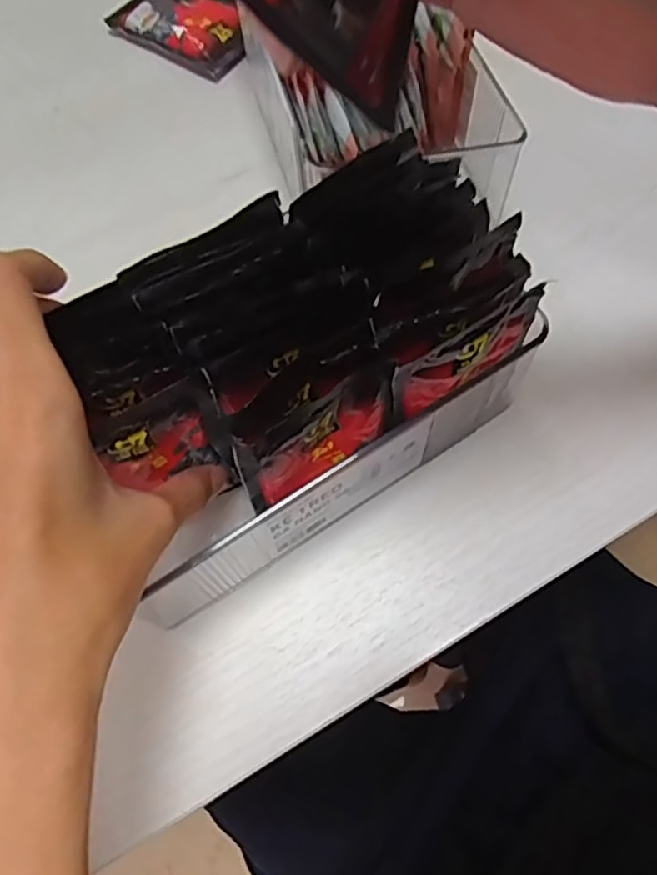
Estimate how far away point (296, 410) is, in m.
0.223
